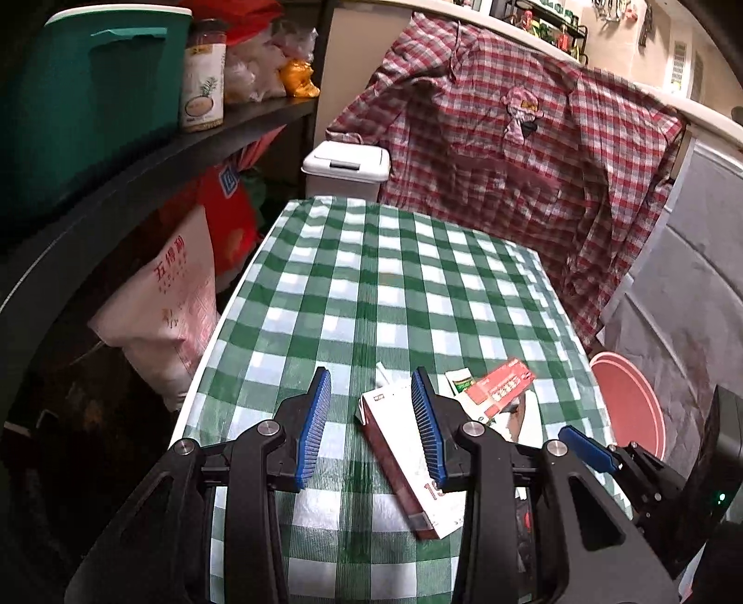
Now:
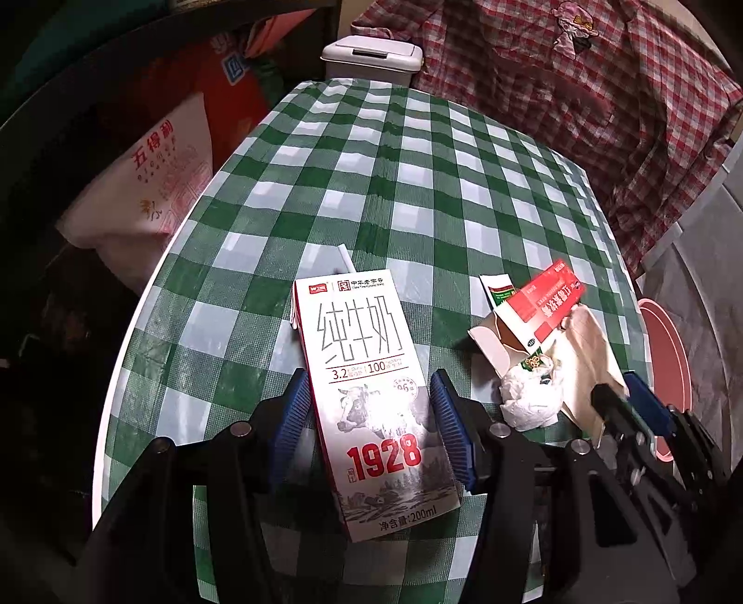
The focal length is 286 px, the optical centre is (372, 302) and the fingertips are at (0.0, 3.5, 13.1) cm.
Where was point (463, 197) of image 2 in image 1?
[429, 310]
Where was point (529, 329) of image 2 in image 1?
[480, 410]
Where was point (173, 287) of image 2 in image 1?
[216, 394]
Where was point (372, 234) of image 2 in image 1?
[363, 351]
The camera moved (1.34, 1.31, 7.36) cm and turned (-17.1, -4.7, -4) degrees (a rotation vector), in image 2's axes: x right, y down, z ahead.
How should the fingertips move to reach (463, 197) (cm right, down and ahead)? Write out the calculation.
In image 1: (429, 310)
Lens distortion: too large to triangulate
Depth ~ 23.5 cm
Right of the camera ~ 8.2 cm
Down from the camera ~ -9.4 cm
From the fingertips = (right, down, depth) - fingertips = (8.2, -9.4, 23.5) - (0.0, 3.5, 13.1) = (8.2, -12.9, 10.4) cm
Between the fingers? no
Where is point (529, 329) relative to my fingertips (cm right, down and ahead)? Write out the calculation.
In image 1: (480, 410)
Lens distortion: too large to triangulate
Depth ~ 14.3 cm
Right of the camera ~ 8.8 cm
Down from the camera ~ 1.5 cm
From the fingertips = (right, down, depth) - fingertips = (8.8, 1.5, 14.3) - (0.0, 3.5, 13.1) = (8.8, -2.0, 1.2) cm
Between the fingers? no
